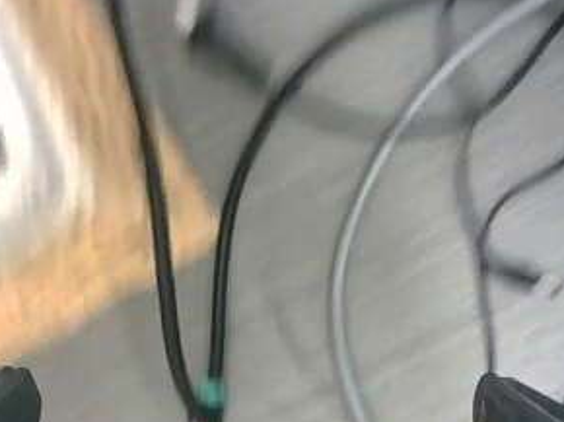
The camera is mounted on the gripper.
(1) Depth reading at the surface at 351,360?
Solution: 35.6 cm
(2) What's the z-distance of the surface at 387,16 from the camera?
Solution: 37.1 cm
(3) Checking: how far is the surface at 304,382 from my camera right now?
Solution: 35.9 cm
(4) how far past the surface at 28,109 is the surface at 438,41, depth-wise
Solution: 15.7 cm
(5) Say the depth of the surface at 59,117.
Solution: 21.8 cm
(6) From the camera, how far is the surface at 164,148?
Solution: 37.2 cm
(7) Work out how far the surface at 59,117 is from the surface at 387,16.
Solution: 20.1 cm
